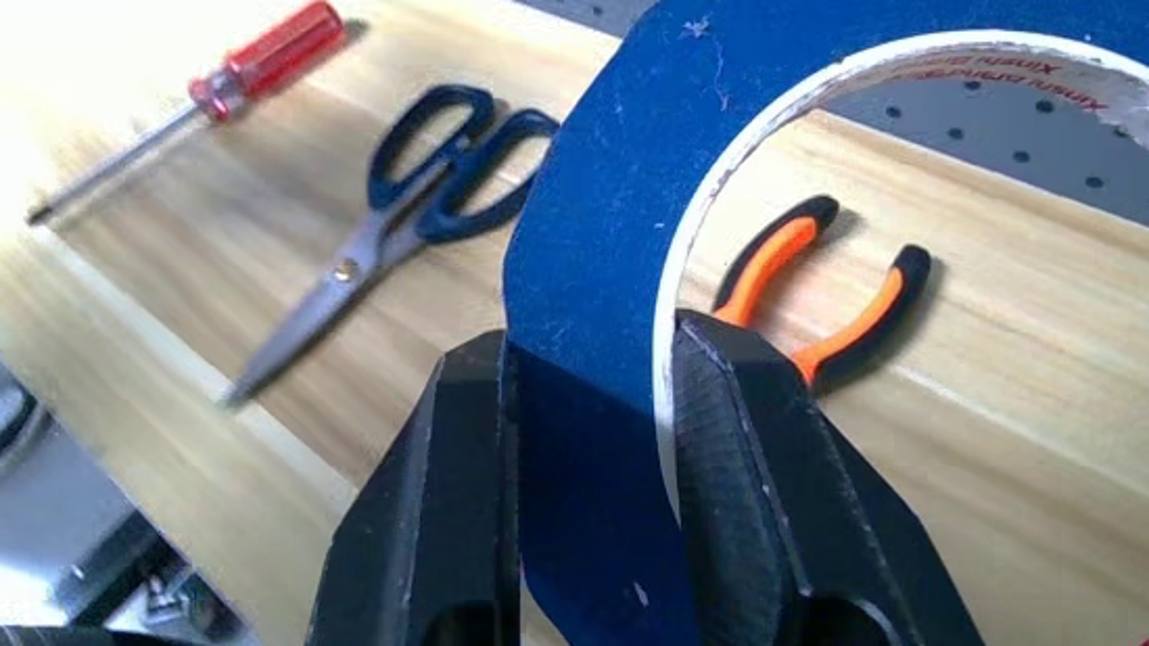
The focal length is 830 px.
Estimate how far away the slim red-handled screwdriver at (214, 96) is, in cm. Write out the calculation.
True size ≈ 17.9 cm
Opposite edges: (28, 218), (338, 17)
Size in the image = sqrt((338 - 28)^2 + (218 - 17)^2) = 369 px
Depth = focal length * true size / size in the image = 830 * 17.9 / 369 = 40.3 cm
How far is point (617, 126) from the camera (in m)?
0.102
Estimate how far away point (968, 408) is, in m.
0.251
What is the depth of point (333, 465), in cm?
27.7
